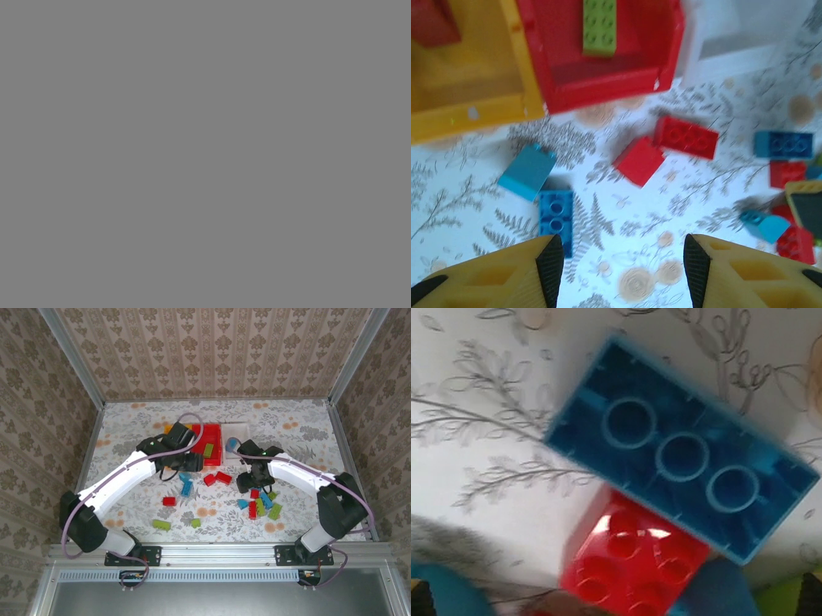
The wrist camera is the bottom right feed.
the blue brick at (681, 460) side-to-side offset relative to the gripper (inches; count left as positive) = -0.7
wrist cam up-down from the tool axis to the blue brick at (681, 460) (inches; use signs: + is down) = -0.4
